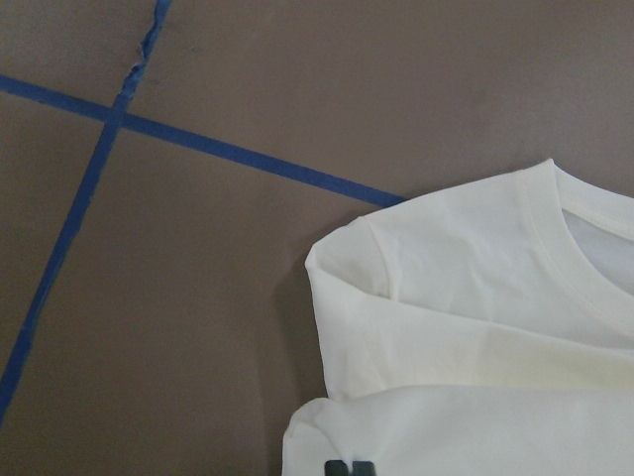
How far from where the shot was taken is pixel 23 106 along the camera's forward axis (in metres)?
0.292

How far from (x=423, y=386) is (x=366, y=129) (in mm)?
163

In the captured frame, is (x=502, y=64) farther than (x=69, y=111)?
Yes

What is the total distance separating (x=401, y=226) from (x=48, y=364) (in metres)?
0.223

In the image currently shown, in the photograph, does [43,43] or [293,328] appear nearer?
[293,328]

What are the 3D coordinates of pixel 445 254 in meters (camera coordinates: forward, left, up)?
(0.282, -0.078, -0.008)

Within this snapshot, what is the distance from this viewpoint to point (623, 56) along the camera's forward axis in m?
0.323

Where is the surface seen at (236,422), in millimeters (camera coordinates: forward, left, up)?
(265, 47, -105)

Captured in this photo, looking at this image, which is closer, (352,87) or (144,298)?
(144,298)

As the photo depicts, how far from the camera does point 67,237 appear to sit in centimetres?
27.8

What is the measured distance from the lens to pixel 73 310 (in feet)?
0.891

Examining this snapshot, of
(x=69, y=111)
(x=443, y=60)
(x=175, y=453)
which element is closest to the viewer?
(x=175, y=453)

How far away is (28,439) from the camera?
25.8 cm

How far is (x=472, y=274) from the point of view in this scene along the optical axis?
28.0 centimetres

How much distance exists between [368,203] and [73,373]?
0.202 m

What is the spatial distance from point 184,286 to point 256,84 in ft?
0.454

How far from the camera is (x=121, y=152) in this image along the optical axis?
290mm

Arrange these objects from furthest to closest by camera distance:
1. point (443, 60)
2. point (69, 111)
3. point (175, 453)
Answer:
point (443, 60) > point (69, 111) > point (175, 453)

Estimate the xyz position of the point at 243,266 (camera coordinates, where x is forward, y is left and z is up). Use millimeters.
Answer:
(282, 45, -16)

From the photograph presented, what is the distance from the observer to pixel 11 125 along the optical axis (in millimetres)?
289

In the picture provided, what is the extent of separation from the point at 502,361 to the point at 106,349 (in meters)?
0.232

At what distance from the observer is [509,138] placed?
308mm

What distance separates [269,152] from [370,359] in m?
0.143
